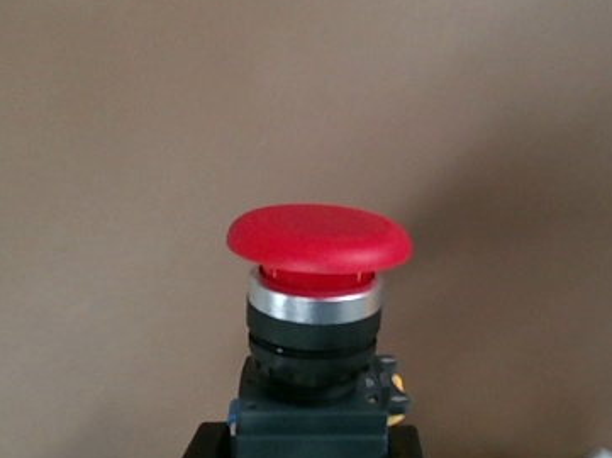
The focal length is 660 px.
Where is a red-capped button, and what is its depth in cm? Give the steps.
Pixel: (311, 248)
Edge pixels: (231, 249), (411, 249)
Size in pixels = 411 − 231 = 180 px
True size ≈ 3.8 cm
Distance from the camera = focal length × true size ÷ size in pixels = 660 × 3.8 ÷ 180 = 13.9 cm
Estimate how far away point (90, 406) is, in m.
0.58
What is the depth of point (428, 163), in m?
0.45
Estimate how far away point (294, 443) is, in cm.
13.8
